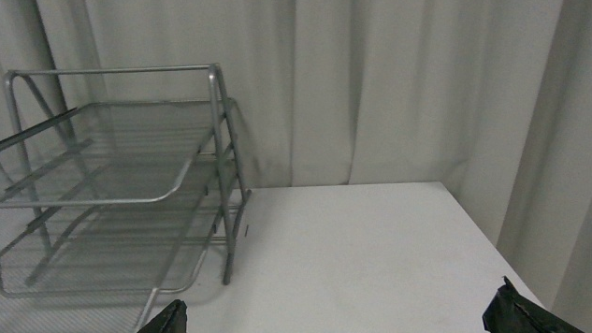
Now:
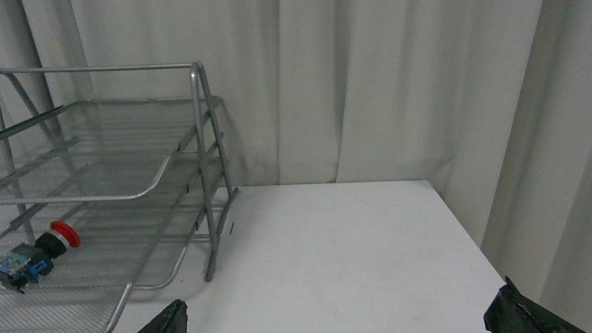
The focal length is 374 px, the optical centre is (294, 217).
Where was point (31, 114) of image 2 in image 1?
[46, 116]
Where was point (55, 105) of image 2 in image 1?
[69, 107]
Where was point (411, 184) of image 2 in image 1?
[424, 186]
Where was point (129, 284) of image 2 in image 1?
[155, 288]
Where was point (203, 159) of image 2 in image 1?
[220, 161]
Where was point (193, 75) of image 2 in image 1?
[211, 76]
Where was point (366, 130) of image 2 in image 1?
[380, 131]
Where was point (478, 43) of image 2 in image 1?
[495, 43]
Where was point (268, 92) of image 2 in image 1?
[283, 93]
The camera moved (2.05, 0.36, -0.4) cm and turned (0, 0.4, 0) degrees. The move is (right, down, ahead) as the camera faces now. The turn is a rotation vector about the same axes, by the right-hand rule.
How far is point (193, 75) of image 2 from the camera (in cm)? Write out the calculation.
In image 1: (211, 76)
Lens distortion: small
Without the rotation = (211, 76) rotated by (0, -0.4, 0) degrees = (208, 76)
Shift in x = 208 - 193 = 15 px
Pixels from centre = 208 - 294 = -86 px
Depth = (focal length * move right - pixels from centre * move ahead) / shift = (374 * 2.05 - (-86) * (-0.4)) / 15 = (766.7 - 34.4) / 15 = 732.3 / 15 = 48.8 cm
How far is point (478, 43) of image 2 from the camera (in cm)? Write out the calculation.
In image 1: (495, 43)
Lens distortion: small
Without the rotation = (495, 43) rotated by (0, -0.4, 0) degrees = (492, 44)
Shift in x = 492 - 478 = 14 px
Pixels from centre = 492 - 294 = 198 px
Depth = (focal length * move right - pixels from centre * move ahead) / shift = (374 * 2.05 - 198 * (-0.4)) / 14 = (766.7 - (-79.2)) / 14 = 845.9 / 14 = 60.4 cm
